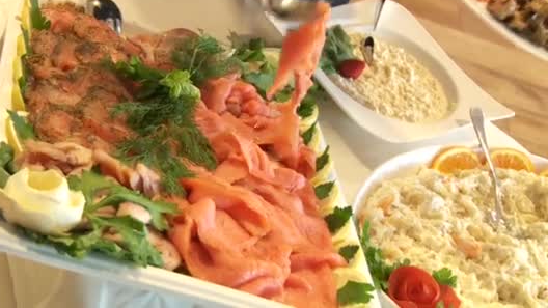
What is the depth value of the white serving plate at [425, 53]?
Depth: 64.9 in.

